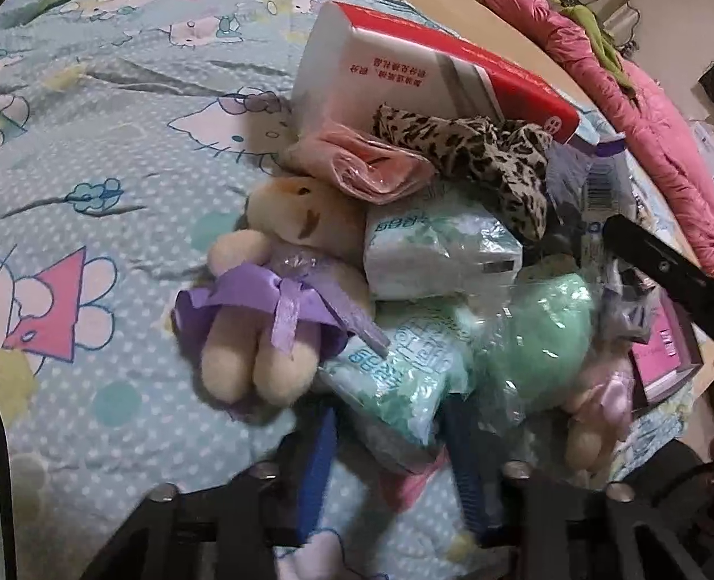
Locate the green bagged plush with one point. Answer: (539, 343)
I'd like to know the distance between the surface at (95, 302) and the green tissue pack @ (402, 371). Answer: 11.7cm.
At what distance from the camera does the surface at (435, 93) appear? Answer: 16.0cm.
